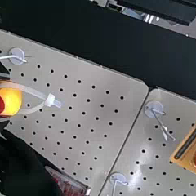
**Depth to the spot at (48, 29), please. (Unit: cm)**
34.9 centimetres

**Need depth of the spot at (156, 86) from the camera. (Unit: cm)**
35.8 centimetres

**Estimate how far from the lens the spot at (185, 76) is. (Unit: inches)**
13.7 inches

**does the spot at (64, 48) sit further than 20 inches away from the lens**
no

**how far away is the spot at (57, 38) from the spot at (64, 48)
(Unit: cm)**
2.3 centimetres

